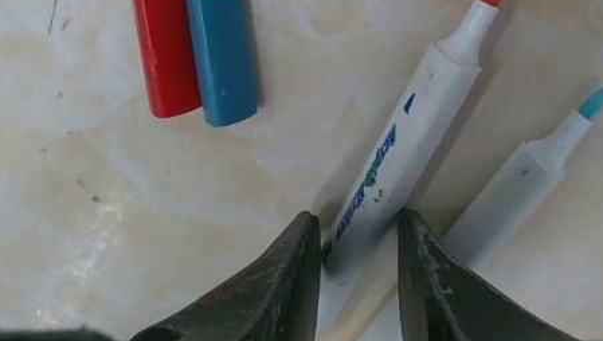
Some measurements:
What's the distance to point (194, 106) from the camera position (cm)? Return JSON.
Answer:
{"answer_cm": 14.0}
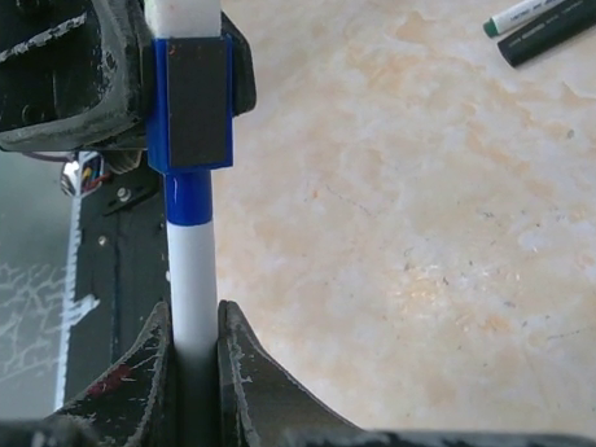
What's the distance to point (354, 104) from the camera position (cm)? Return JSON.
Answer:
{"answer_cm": 46.4}
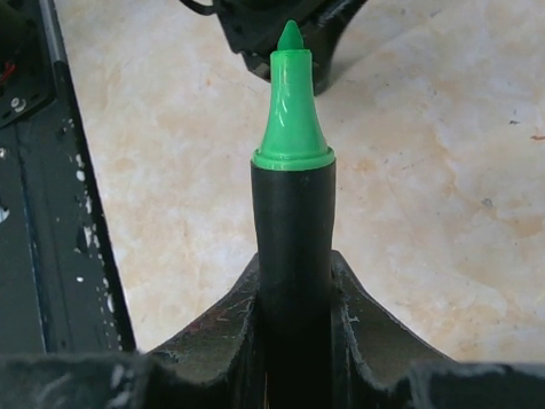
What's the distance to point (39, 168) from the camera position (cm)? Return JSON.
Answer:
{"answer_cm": 47.2}
